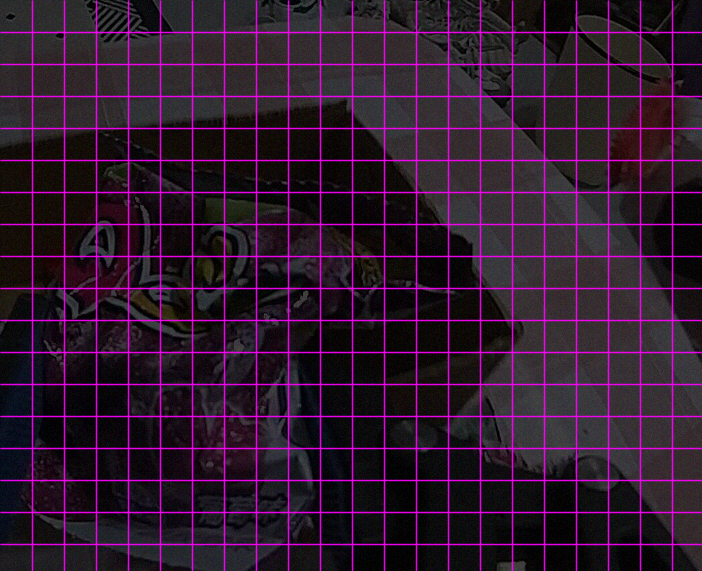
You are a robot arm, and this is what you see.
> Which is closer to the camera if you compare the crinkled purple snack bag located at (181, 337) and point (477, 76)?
crinkled purple snack bag located at (181, 337)
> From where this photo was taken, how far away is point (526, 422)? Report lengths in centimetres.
42.1
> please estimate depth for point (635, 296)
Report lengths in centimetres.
52.3
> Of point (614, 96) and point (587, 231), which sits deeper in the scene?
point (614, 96)
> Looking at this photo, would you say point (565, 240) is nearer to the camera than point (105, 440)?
no
